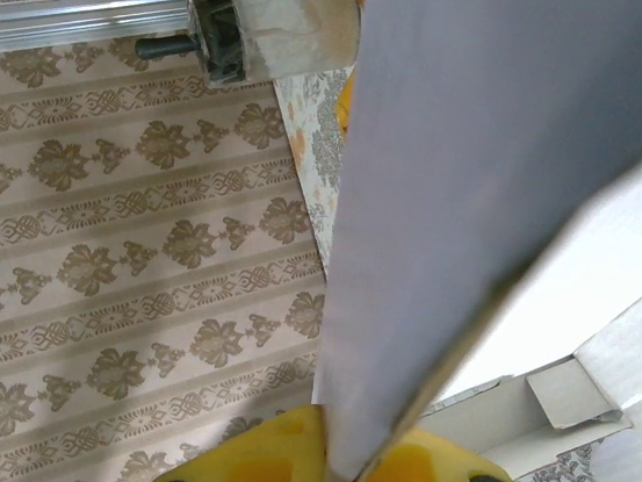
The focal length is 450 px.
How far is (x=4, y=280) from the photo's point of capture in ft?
1.851

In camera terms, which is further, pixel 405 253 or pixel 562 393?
pixel 562 393

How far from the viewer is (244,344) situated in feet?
2.071

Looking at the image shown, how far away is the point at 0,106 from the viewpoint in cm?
57.8

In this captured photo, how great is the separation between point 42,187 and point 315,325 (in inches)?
16.05

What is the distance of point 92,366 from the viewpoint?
0.580 meters

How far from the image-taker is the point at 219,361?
621mm

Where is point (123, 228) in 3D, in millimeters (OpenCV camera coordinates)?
(-264, -17, 605)

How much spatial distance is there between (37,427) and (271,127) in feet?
1.646

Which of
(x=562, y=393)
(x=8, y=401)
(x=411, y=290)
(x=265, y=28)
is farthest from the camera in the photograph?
(x=8, y=401)

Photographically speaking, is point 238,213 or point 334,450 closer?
point 334,450

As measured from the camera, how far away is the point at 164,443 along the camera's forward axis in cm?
59.3

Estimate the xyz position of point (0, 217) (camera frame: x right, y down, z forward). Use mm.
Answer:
(-405, -29, 569)

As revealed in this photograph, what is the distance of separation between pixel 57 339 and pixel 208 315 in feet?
0.624

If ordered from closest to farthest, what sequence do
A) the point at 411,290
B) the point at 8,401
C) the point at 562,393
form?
1. the point at 411,290
2. the point at 562,393
3. the point at 8,401

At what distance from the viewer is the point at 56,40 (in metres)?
0.593

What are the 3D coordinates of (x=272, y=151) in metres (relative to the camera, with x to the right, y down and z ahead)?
(-0.071, -0.130, 0.663)

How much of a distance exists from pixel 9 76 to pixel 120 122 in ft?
0.468

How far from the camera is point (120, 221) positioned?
604 mm

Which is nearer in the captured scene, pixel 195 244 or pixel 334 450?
pixel 334 450

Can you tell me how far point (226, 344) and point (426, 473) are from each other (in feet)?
1.926

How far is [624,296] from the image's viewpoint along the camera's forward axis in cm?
16.8

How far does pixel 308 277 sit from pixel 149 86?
345 mm
